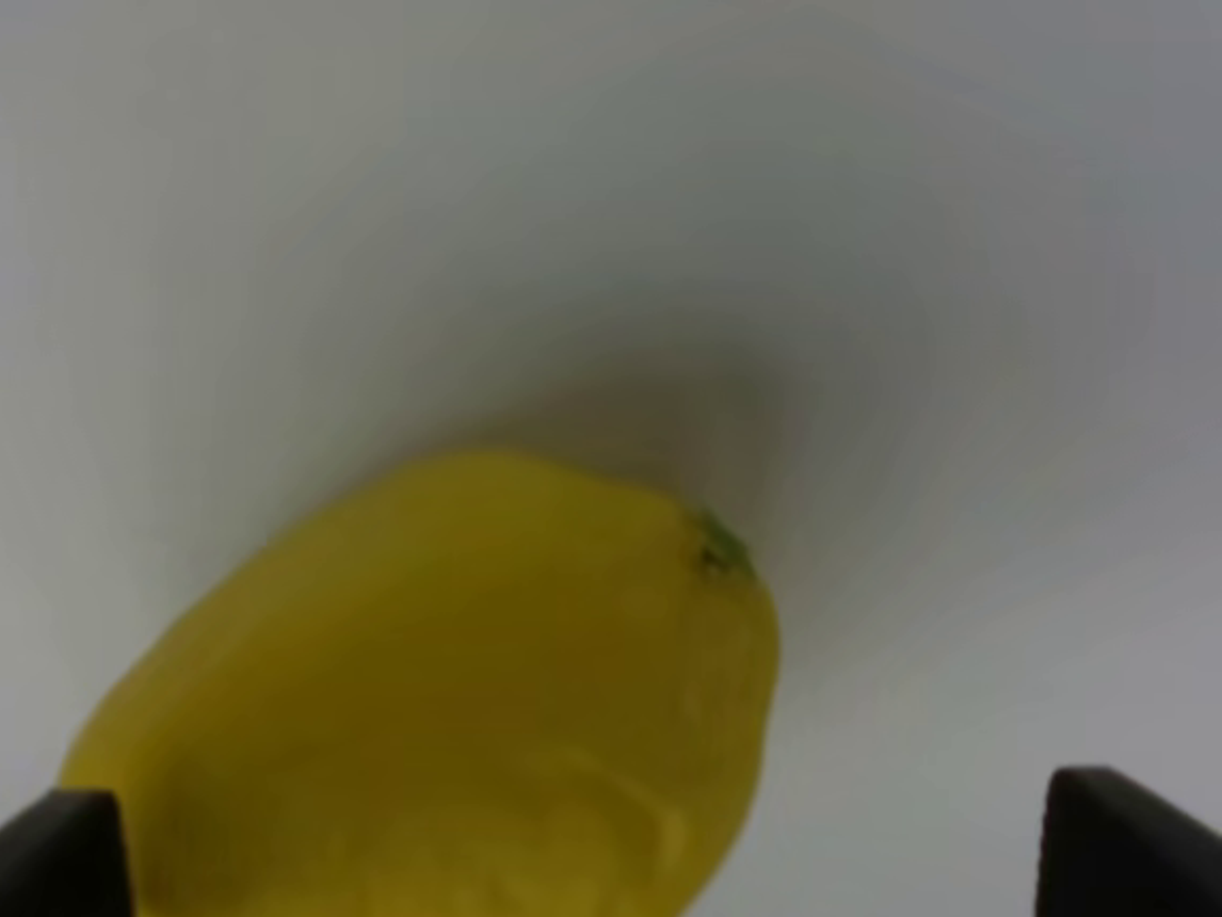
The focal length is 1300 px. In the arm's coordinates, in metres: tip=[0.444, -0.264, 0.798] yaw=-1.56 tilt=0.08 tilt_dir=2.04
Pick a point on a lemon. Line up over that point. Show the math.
Lemon: pixel (433, 766)
Where the gripper would land: (571, 828)
Error right in the image ~ -0.013 m
Error up in the image ~ 0.005 m
Image right, in the arm's axes = (cos(yaw), sin(yaw)) = (cos(-1.56), sin(-1.56)) = (0.011, -1.000)
Image up, in the arm's axes = (-sin(yaw), cos(yaw)) = (1.000, 0.011)
Move = error right * image right + error up * image up = -0.013 * (0.011, -1.000) + 0.005 * (1.000, 0.011) = (0.005, 0.013) m
New position = tip + move = (0.444, -0.264) + (0.005, 0.013) = (0.449, -0.251) m
Distance to move = sqrt(0.005**2 + 0.013**2) = 0.014 m
Lined up before the move (within 0.02 m)? 0.014 < 0.02, so yes
